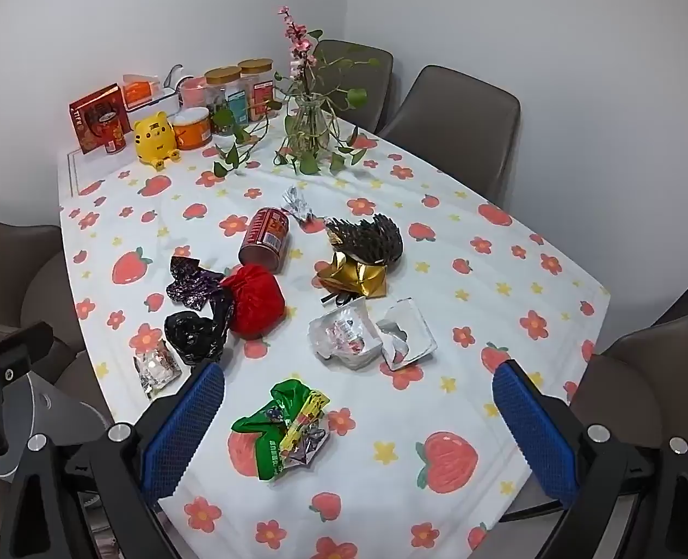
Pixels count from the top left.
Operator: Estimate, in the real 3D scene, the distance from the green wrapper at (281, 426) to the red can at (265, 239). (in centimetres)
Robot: Approximately 26.5 centimetres.
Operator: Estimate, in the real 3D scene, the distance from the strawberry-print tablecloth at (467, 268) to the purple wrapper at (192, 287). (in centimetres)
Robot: Approximately 44.4 centimetres.
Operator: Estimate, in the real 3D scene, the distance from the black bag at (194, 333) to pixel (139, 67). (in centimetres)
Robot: Approximately 101.1 centimetres.
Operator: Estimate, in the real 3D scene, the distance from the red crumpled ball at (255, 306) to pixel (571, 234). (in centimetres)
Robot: Approximately 110.9 centimetres.
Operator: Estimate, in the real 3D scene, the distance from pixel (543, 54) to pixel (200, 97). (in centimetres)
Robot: Approximately 103.7 centimetres.
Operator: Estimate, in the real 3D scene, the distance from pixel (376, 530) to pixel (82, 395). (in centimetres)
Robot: Approximately 74.8 centimetres.
